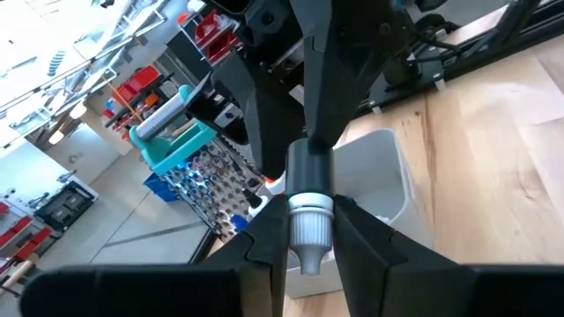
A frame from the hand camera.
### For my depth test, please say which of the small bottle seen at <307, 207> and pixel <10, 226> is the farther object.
Pixel <10, 226>

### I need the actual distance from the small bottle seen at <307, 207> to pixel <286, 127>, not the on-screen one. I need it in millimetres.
62 millimetres

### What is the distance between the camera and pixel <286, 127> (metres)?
0.146 metres

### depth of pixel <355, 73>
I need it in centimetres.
12.2 centimetres

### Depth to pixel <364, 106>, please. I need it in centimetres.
53.7 centimetres

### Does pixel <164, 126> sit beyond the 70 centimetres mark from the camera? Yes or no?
No

